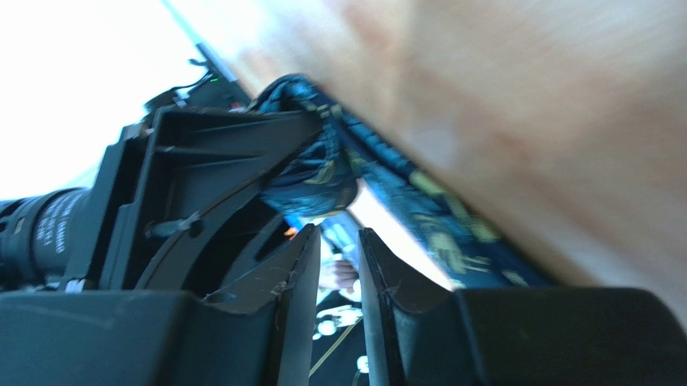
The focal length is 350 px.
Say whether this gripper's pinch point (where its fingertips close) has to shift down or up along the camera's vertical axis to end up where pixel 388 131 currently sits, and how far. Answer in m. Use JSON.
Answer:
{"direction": "up", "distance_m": 0.039}

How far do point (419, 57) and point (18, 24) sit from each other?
0.922 metres

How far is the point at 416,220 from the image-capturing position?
0.125 metres

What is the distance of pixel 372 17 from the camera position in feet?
0.278

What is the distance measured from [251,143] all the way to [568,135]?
0.447 ft

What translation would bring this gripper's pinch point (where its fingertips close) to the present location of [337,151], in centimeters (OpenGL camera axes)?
(0.0, 3.5, -0.8)

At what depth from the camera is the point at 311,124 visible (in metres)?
0.165

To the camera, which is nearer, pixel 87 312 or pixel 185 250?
pixel 87 312

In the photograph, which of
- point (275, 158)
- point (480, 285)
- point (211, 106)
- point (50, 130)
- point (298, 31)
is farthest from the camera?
point (50, 130)

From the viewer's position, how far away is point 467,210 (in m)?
0.107

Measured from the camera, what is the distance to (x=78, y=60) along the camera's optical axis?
727 mm

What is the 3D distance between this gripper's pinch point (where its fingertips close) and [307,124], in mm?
54

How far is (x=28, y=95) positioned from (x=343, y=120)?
35.09 inches

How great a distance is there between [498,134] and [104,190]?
0.153m

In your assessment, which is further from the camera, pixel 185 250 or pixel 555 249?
pixel 185 250

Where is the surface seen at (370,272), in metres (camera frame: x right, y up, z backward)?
(0.009, -0.022, -0.094)

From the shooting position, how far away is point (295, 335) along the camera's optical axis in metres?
0.086

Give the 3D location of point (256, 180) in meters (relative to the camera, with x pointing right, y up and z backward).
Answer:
(-0.037, 0.005, -0.156)

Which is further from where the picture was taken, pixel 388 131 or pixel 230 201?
pixel 230 201

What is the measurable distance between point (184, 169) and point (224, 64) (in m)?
0.375

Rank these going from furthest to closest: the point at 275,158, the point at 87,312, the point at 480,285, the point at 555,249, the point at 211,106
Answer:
the point at 211,106 → the point at 275,158 → the point at 480,285 → the point at 555,249 → the point at 87,312

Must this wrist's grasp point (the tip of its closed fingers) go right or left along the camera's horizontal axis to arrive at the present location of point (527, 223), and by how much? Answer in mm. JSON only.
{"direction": "right", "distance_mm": 47}

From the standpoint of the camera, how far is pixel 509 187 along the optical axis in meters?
0.082

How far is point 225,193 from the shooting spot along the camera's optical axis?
150 mm

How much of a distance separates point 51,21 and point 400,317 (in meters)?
0.933

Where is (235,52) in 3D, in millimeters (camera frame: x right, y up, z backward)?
(-95, 129, -317)

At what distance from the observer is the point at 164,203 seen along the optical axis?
150mm
